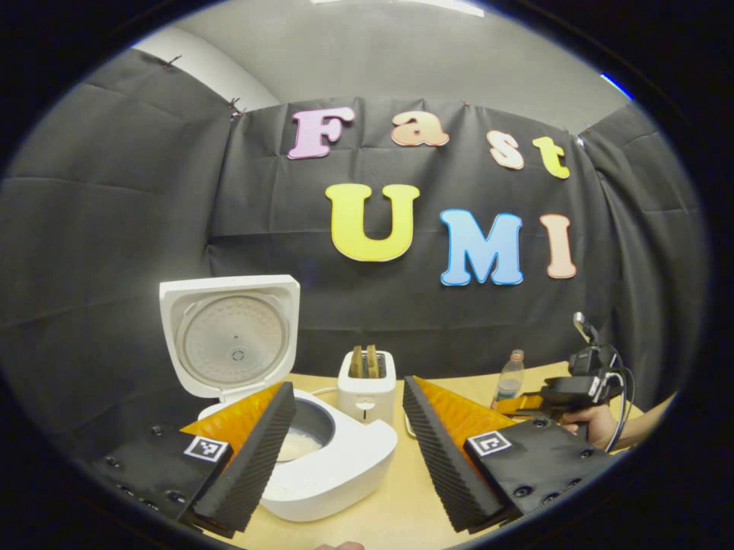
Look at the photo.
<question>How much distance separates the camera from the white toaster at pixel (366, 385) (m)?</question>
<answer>0.497 metres.</answer>
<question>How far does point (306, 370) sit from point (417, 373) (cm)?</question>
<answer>44.6 centimetres.</answer>
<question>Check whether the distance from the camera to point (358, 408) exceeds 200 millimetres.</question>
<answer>Yes.</answer>
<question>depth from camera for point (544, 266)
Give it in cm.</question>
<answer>83.8 centimetres.</answer>
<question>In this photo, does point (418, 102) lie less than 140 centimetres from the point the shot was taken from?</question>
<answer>Yes.</answer>
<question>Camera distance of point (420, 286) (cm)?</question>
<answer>88.9 centimetres.</answer>
